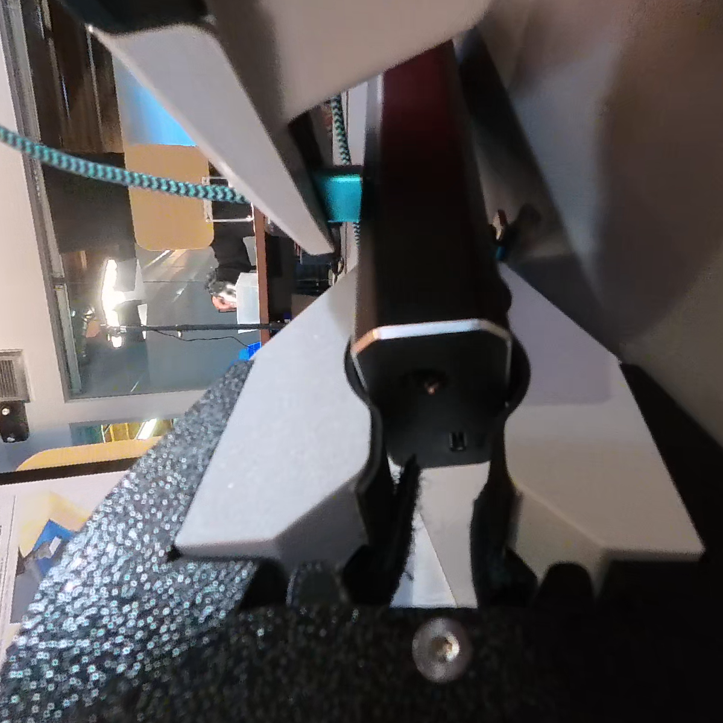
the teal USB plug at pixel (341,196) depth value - 0.114 m
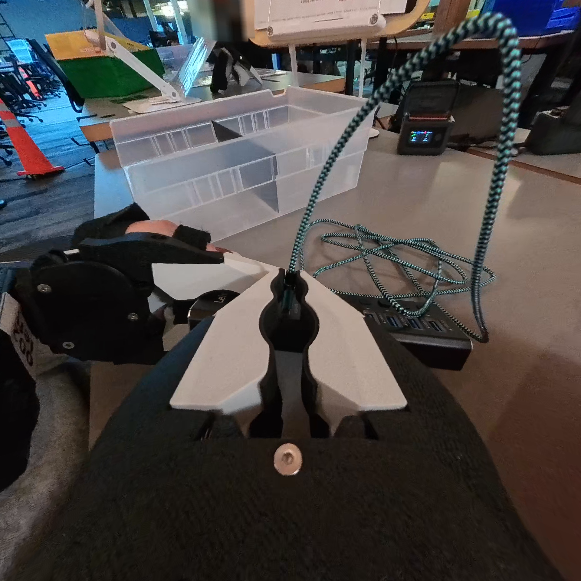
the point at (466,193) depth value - 0.325 m
